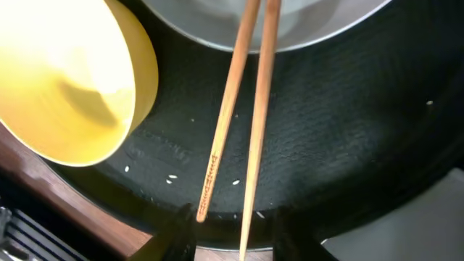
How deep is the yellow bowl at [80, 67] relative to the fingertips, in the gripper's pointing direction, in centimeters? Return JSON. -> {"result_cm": 11.5}
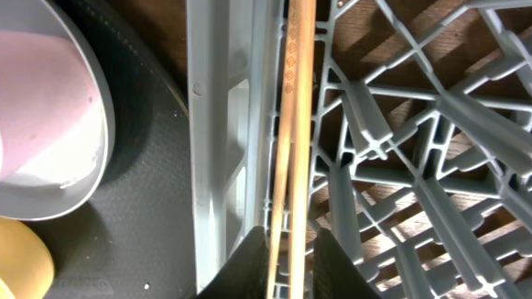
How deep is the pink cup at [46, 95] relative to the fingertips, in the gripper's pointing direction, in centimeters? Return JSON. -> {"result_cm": 6.7}
